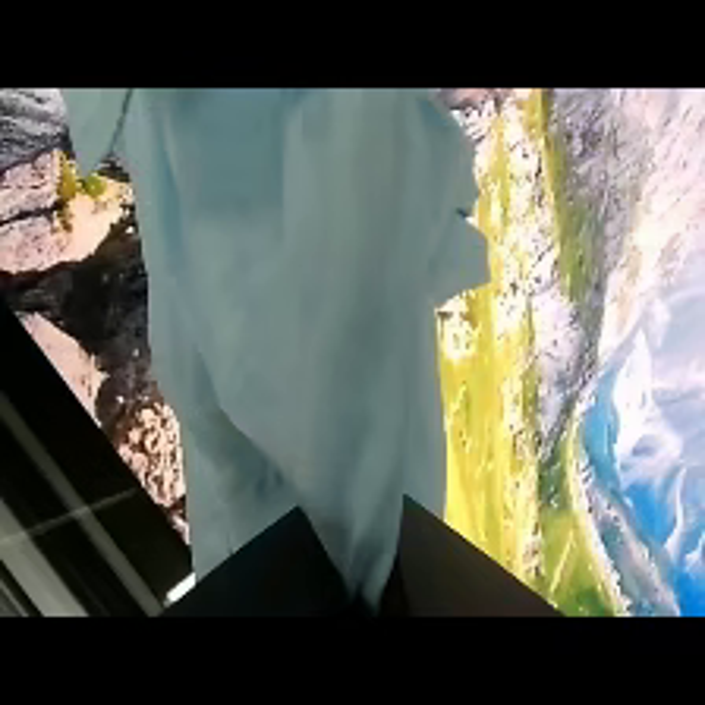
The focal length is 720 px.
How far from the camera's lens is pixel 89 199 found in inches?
20.87

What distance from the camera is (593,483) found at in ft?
1.68

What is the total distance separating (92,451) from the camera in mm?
523

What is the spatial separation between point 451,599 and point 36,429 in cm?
46.7

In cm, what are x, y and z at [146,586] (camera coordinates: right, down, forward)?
(-11.7, 14.0, 51.8)

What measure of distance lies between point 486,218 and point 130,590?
0.37 metres

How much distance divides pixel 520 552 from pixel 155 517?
0.862 feet

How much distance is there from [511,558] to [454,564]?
0.42 meters

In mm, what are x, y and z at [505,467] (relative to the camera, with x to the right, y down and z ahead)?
(140, 54, 519)

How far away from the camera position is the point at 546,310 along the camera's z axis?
1.707ft

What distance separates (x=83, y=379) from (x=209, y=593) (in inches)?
17.48

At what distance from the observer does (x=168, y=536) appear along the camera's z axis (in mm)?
519

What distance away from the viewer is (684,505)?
0.51m

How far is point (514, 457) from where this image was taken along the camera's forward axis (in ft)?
1.70

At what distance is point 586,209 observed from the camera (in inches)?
20.51

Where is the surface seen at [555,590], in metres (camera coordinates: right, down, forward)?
(0.175, 0.141, 0.513)

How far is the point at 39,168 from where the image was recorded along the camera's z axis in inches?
20.91

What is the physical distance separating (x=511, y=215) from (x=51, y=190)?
33.6 centimetres
